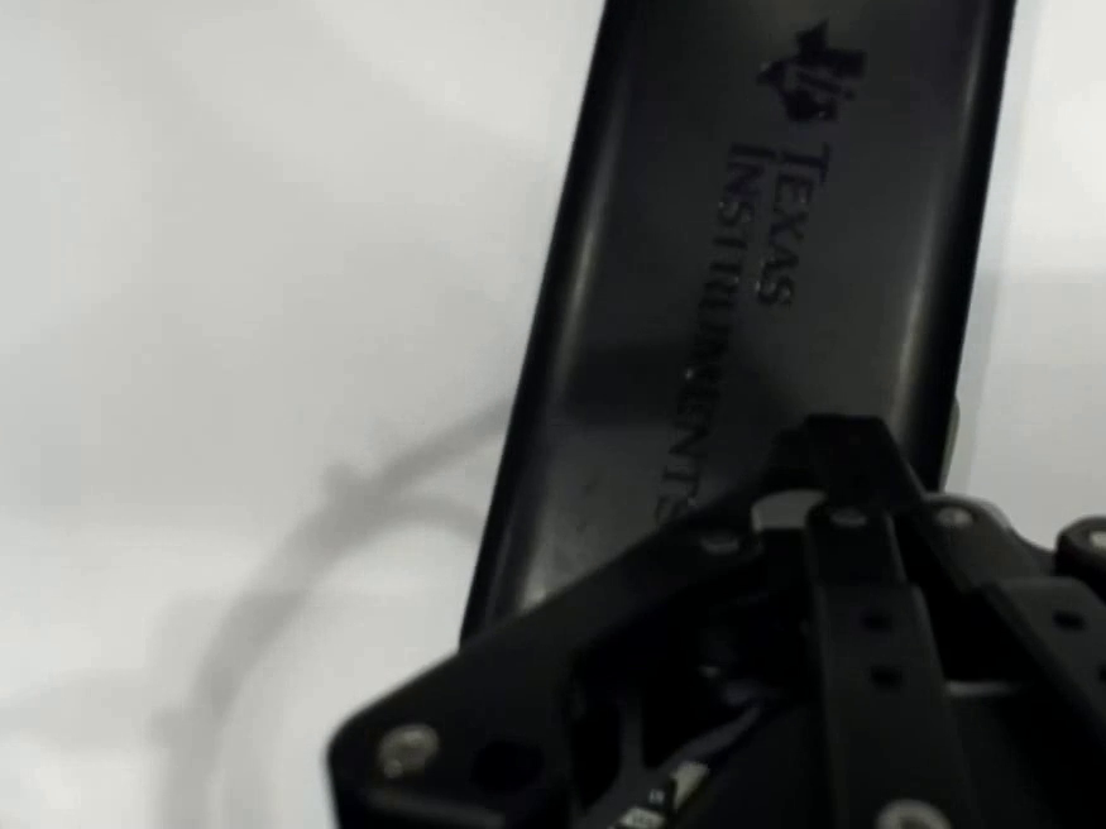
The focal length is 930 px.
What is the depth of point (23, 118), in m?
0.21
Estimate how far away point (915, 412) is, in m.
0.17
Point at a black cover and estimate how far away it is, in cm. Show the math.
Pixel: (753, 300)
Edge pixels: (551, 246), (965, 312)
Apparent span = sqrt((965 - 551)**2 + (312 - 246)**2) = 419 px
Physical span ~ 7.8 cm
Distance = focal length * physical span / apparent span = 930 * 7.8 / 419 = 17.3 cm
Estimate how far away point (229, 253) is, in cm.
20.0
